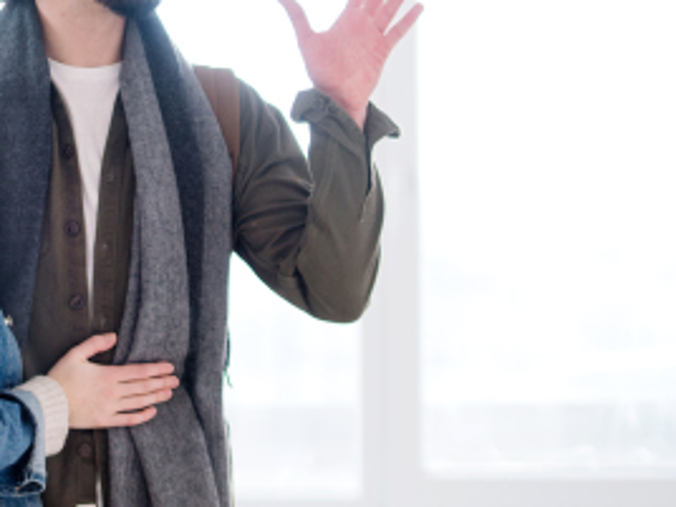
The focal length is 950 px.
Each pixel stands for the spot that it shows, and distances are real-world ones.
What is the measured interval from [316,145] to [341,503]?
1.23 m

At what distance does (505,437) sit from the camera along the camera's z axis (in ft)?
7.29

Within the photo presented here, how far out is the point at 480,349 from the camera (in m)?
2.21

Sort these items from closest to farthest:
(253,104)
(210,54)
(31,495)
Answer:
(31,495)
(253,104)
(210,54)

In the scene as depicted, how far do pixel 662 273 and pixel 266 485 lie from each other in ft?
3.37

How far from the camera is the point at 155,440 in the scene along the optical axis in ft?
3.72

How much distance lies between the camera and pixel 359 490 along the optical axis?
2.19 m

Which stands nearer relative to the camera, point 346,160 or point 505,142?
point 346,160

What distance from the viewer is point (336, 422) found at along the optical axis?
2.21 metres

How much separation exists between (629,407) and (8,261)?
1572 mm

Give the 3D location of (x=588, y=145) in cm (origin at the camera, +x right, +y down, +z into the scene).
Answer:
(57, -25, 220)

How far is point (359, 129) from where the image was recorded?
1163mm

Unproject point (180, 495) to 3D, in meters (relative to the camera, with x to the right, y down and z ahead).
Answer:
(-0.19, 0.29, 1.14)

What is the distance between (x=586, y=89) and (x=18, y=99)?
1436 millimetres

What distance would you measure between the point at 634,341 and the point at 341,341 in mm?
670

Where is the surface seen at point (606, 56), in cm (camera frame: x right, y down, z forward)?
(61, -45, 220)

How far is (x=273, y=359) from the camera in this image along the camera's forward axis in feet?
7.16

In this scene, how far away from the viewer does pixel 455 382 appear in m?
2.21

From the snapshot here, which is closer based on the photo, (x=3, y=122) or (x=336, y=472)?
(x=3, y=122)

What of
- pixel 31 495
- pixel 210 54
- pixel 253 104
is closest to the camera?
pixel 31 495

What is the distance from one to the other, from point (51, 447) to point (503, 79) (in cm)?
147

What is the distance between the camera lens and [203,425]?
119 centimetres

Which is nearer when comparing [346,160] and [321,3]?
[346,160]
